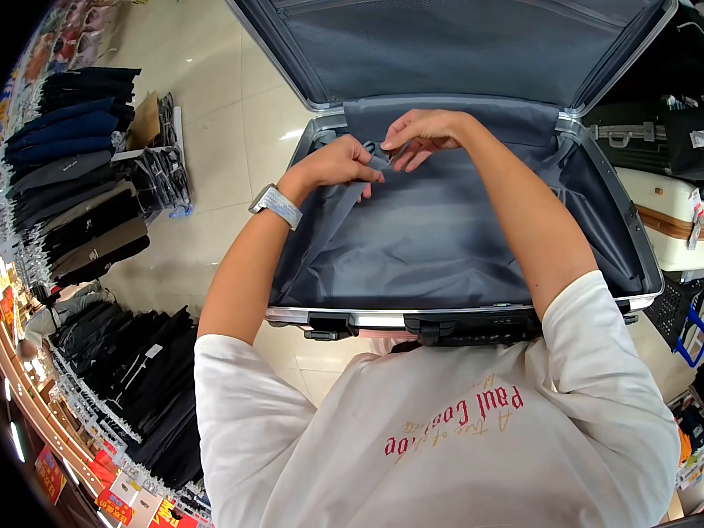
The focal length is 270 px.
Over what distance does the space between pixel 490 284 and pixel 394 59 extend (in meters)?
0.433

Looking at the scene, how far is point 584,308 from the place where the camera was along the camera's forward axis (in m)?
0.168

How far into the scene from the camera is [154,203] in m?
1.157

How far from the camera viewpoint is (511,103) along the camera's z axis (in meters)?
0.411

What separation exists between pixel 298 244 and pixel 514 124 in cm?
51.0

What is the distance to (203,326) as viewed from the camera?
0.270 m

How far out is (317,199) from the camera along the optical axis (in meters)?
0.539

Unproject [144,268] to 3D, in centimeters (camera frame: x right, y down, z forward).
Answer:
(-178.6, 4.8, 181.0)

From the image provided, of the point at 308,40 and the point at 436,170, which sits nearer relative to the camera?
the point at 308,40

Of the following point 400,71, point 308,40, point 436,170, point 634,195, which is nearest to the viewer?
point 308,40

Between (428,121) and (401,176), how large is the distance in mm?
254

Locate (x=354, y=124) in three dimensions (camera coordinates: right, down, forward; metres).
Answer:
(-0.002, -0.291, 0.518)

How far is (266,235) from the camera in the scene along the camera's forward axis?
288 mm

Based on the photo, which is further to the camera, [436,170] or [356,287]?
[436,170]

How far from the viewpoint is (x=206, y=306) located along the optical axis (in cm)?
27.0

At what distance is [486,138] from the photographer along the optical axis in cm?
28.0

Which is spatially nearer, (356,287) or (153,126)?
(356,287)

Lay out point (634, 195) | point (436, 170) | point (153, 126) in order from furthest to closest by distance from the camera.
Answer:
point (153, 126)
point (634, 195)
point (436, 170)

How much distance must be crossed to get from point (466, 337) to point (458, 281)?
0.150 m

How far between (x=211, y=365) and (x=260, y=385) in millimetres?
54

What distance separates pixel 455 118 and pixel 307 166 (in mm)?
205

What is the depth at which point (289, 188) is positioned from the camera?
0.306 meters

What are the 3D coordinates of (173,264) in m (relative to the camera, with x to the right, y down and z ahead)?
(-1.281, 0.012, 1.625)
